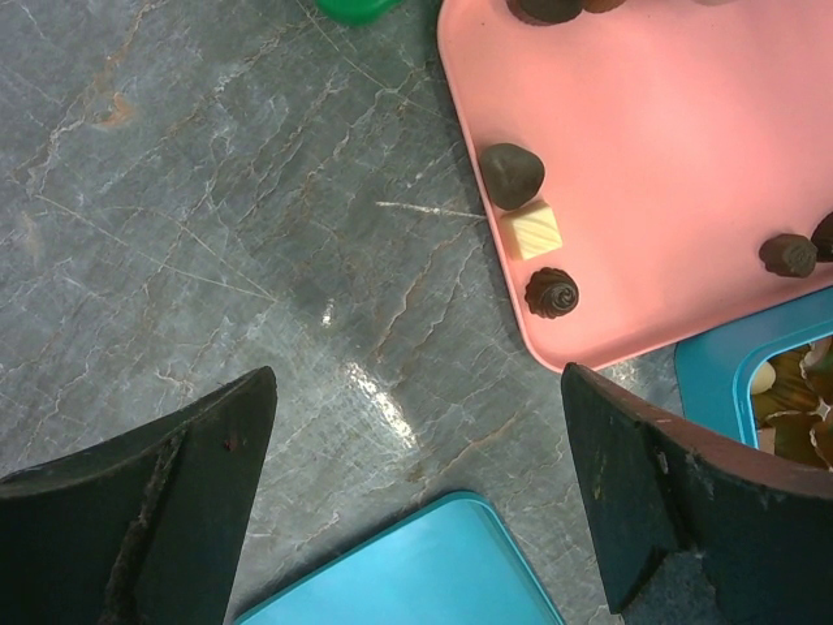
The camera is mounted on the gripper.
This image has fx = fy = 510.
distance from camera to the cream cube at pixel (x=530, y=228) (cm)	27
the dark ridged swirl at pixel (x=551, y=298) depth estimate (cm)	28
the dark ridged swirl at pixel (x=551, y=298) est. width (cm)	3
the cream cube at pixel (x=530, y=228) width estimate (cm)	3
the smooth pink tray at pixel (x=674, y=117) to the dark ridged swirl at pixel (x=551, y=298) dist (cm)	12
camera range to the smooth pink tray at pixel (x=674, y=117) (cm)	28
